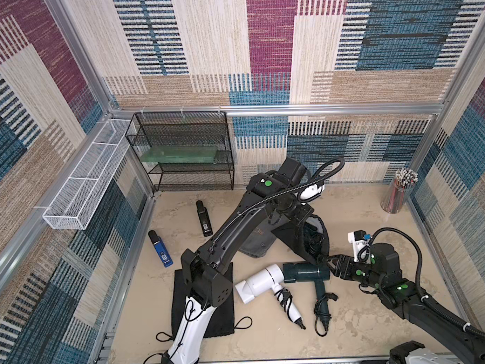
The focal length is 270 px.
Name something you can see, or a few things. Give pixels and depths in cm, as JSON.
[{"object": "grey hair dryer bag", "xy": [256, 243], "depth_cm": 102.8}, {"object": "white wire mesh basket", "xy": [74, 204], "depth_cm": 72.0}, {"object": "black wire mesh shelf", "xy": [177, 150], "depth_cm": 108.9}, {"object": "striped pencil cup", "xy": [393, 201], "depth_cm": 108.0}, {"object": "green tray on shelf", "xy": [161, 154], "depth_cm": 100.6}, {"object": "white hair dryer", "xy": [259, 280], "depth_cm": 88.9}]
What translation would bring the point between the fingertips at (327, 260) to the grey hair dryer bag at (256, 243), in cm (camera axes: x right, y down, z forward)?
-23.3, -2.9, 18.4
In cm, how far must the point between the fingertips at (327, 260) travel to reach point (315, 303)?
15.0
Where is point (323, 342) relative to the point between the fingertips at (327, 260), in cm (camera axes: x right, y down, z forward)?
-1.7, 24.6, -3.0
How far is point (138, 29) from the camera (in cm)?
76.2
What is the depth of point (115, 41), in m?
0.789
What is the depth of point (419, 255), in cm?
71.9
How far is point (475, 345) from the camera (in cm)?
45.9
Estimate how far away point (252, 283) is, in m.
0.876
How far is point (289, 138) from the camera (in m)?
1.091
